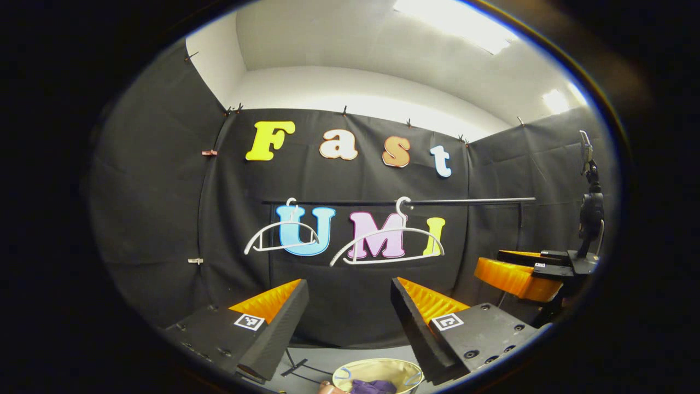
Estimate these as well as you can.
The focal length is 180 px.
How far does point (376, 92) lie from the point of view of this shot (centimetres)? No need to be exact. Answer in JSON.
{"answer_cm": 140}
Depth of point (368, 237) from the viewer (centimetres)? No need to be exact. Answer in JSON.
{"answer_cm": 90}
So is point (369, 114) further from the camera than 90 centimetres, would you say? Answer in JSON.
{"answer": true}
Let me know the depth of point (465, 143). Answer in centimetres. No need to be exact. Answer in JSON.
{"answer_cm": 97}
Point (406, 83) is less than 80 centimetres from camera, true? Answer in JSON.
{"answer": false}
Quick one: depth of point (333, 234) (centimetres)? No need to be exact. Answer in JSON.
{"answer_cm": 89}
